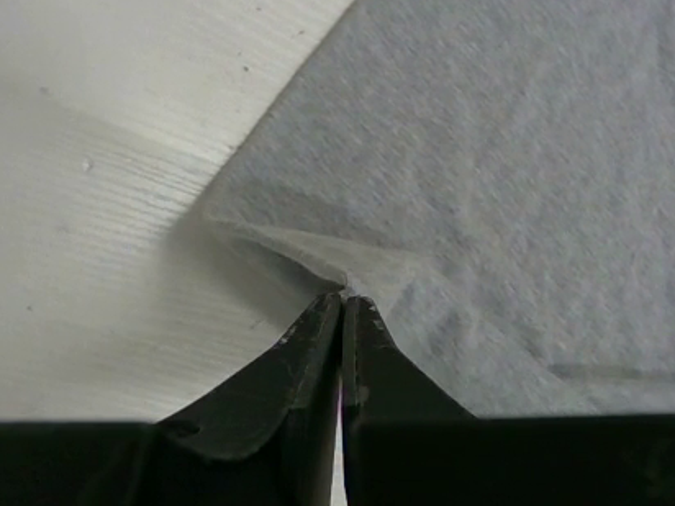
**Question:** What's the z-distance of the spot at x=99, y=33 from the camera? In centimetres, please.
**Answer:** That's 20.3 cm.

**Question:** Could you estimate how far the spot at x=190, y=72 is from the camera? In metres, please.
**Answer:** 0.217 m or so.

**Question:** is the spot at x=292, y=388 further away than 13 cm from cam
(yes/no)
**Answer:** no

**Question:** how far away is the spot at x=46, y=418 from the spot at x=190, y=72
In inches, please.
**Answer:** Approximately 4.7 in.

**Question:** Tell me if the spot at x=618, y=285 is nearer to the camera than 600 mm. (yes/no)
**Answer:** yes

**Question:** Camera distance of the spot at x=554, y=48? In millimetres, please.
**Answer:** Approximately 313 mm.

